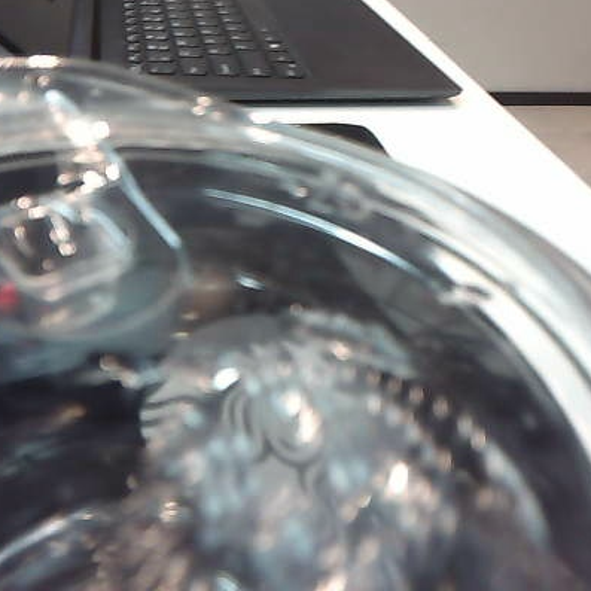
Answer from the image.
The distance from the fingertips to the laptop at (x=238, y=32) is 37.9 cm.
